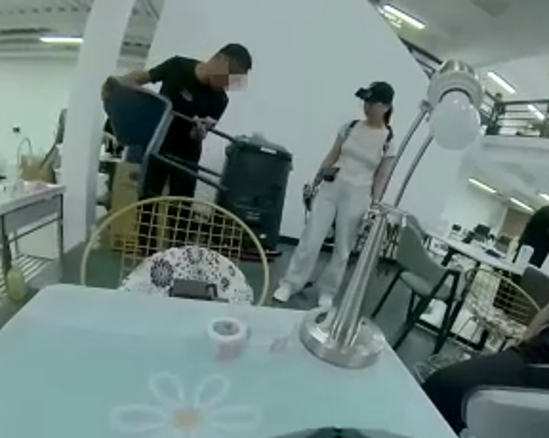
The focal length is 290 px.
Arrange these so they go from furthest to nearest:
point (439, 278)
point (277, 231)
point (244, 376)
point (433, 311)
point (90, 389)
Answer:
1. point (277, 231)
2. point (433, 311)
3. point (439, 278)
4. point (244, 376)
5. point (90, 389)

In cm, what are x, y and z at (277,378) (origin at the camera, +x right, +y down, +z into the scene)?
(-0.2, 20.9, 34.5)

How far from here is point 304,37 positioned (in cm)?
285.9

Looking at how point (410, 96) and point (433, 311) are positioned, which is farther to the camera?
point (410, 96)

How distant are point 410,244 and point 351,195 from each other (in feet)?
1.744

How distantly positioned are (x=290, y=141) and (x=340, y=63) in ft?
3.284

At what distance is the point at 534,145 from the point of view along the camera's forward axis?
337.4cm

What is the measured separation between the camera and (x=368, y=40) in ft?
9.639

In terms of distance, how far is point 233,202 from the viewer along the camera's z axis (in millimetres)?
2446

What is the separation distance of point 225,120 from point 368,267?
2.762 metres

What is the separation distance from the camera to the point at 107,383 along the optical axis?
284 mm

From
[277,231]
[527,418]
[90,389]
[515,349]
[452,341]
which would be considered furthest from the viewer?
[277,231]

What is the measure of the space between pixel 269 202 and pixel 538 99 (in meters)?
4.911

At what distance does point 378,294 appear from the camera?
96.62 inches

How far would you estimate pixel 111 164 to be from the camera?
311.8cm

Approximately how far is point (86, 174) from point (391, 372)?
2481 mm

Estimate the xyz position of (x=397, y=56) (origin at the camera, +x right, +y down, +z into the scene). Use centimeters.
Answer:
(129.5, -191.8, 300.2)

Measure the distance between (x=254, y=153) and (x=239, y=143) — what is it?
14.2 centimetres

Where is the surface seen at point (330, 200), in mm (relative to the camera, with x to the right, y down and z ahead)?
(383, -132, 1990)

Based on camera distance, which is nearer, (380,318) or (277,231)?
(380,318)

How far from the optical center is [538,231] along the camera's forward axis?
216.3 centimetres

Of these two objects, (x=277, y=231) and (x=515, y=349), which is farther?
(x=277, y=231)

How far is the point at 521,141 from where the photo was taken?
3.601 metres
